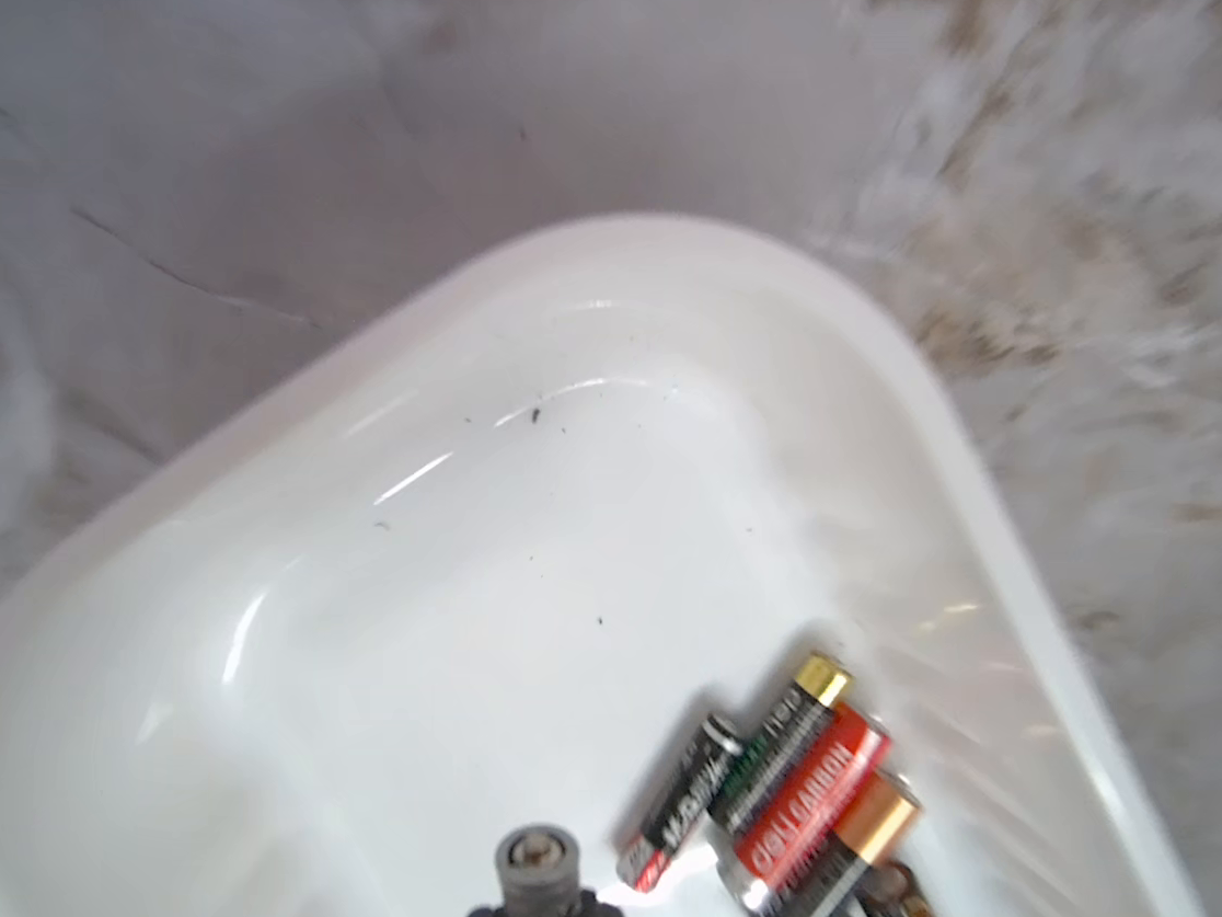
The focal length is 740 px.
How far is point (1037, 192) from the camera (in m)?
0.158
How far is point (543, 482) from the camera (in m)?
0.166
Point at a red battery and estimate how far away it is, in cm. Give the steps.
Position in the image: (854, 744)
Edges: (739, 897), (867, 722)
Size in pixels = √((867 − 739)² + (897 − 722)²) = 217 px
True size ≈ 4.9 cm
Depth = focal length × true size / size in pixels = 740 × 4.9 / 217 = 16.7 cm
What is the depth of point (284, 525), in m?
0.170
